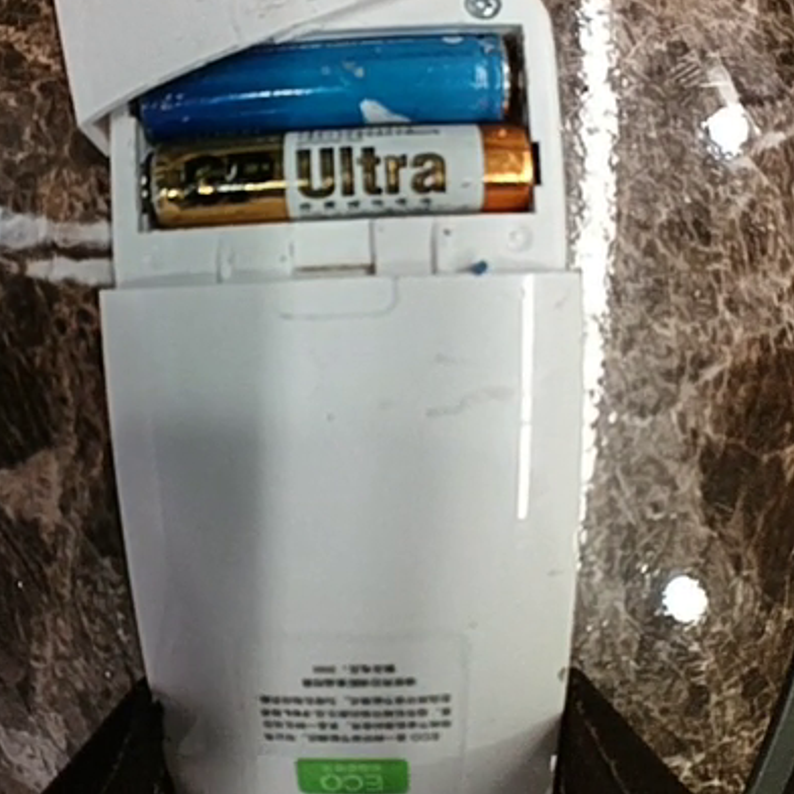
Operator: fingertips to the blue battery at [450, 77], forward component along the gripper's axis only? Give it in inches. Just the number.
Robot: 0.5
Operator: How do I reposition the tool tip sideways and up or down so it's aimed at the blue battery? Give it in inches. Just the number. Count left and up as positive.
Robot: [-0.3, +3.3]
